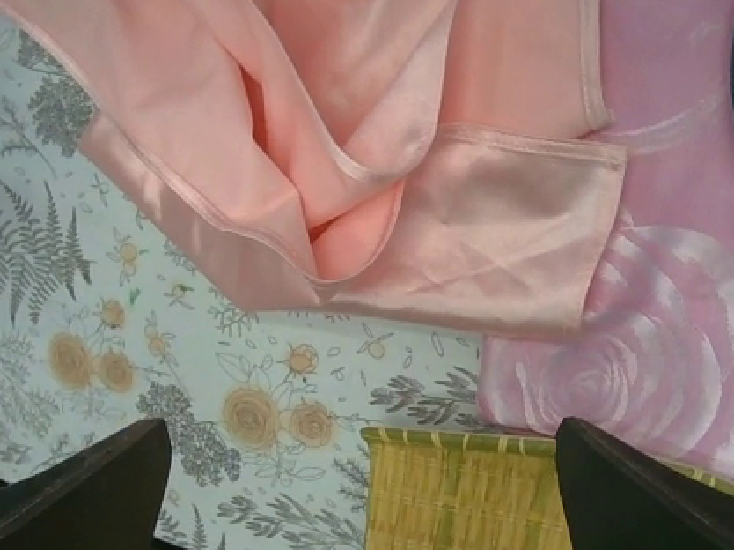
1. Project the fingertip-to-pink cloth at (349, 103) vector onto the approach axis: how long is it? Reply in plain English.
23.2 cm more.
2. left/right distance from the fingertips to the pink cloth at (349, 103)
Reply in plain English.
Probably 0.8 cm to the left.
